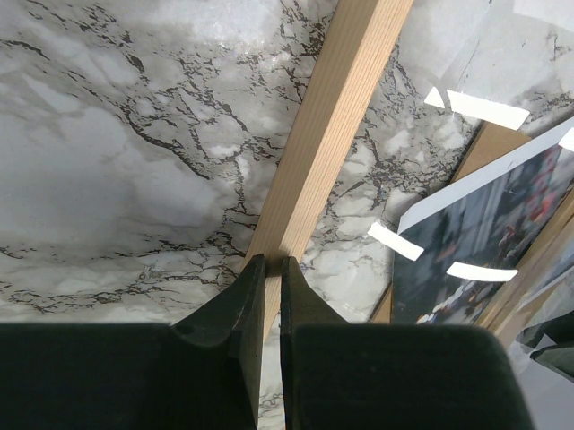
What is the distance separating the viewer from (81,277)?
0.421 feet

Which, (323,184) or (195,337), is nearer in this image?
(195,337)

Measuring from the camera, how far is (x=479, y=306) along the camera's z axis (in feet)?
1.202

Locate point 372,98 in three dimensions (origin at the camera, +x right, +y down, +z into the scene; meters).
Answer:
(0.036, -0.053, 0.154)

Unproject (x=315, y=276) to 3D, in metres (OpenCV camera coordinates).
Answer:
(0.014, 0.033, 0.200)

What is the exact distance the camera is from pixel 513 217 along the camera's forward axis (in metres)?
0.288

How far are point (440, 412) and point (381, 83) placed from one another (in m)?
0.147

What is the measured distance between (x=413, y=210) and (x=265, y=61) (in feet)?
0.429

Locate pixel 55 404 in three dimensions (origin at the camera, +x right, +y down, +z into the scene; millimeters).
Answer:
(-20, 16, 29)

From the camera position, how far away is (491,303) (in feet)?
1.239

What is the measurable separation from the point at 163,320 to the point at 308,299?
92 mm

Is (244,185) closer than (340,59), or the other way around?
(340,59)

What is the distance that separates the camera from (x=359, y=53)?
11.7cm

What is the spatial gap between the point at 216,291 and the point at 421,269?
0.153m

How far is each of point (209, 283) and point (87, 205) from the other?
2.55 inches

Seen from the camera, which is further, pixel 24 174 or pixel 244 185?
pixel 244 185

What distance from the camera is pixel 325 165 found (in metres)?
0.134

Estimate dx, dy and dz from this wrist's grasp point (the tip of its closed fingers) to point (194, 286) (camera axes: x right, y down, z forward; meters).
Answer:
(-0.037, 0.011, 0.009)

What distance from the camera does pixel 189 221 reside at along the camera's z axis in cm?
14.0

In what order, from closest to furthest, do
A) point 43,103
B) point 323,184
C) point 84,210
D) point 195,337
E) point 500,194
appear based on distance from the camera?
1. point 195,337
2. point 43,103
3. point 84,210
4. point 323,184
5. point 500,194

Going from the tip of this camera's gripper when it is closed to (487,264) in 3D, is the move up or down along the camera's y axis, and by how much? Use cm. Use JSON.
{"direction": "down", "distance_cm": 2.2}

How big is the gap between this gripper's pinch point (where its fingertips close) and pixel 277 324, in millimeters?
72

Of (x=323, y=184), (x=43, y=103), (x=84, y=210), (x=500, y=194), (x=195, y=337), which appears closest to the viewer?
(x=195, y=337)

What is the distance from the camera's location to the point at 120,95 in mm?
104

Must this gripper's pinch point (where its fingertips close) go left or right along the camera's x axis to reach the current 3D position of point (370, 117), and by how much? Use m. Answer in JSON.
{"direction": "right", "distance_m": 0.043}

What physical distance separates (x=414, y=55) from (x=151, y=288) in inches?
5.98

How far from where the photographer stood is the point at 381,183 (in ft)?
0.613
